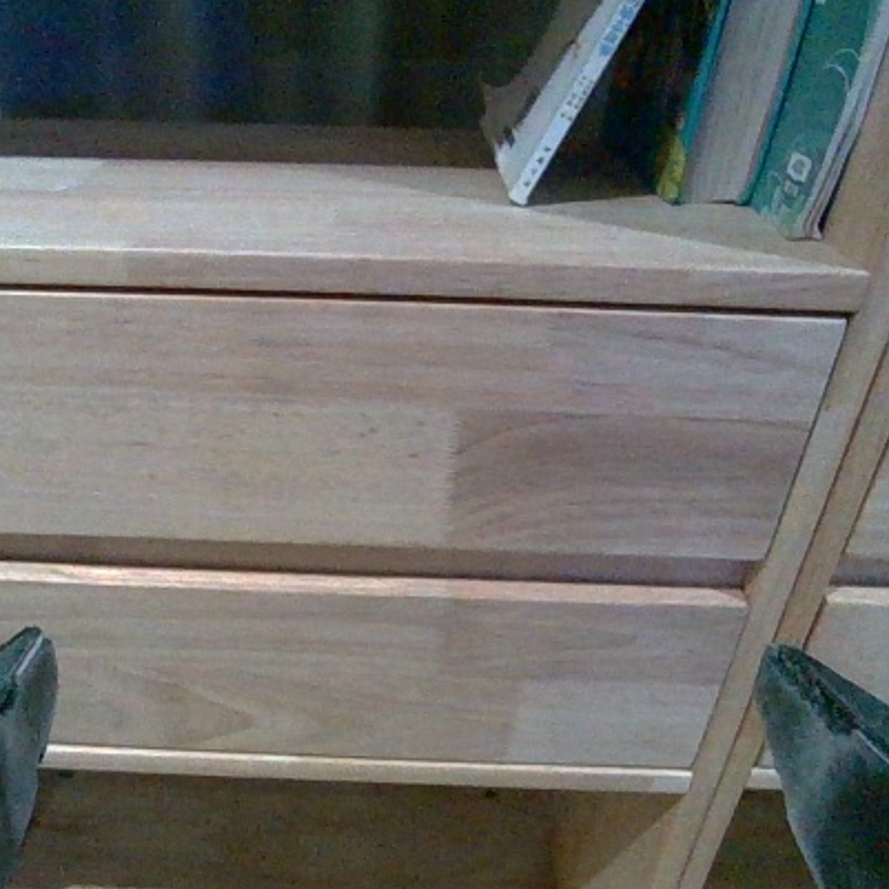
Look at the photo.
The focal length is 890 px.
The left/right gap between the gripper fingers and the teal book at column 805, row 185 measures 21.4 centimetres right.
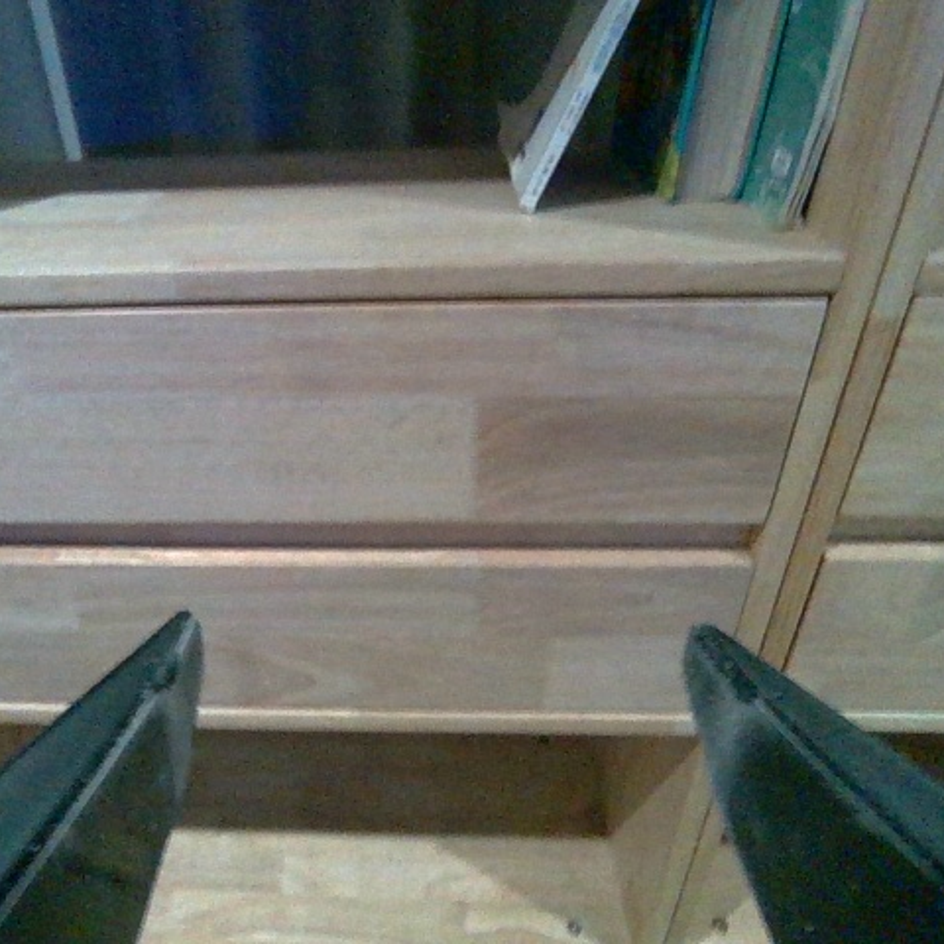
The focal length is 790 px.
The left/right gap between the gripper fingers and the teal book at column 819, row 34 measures 20.2 centimetres right.
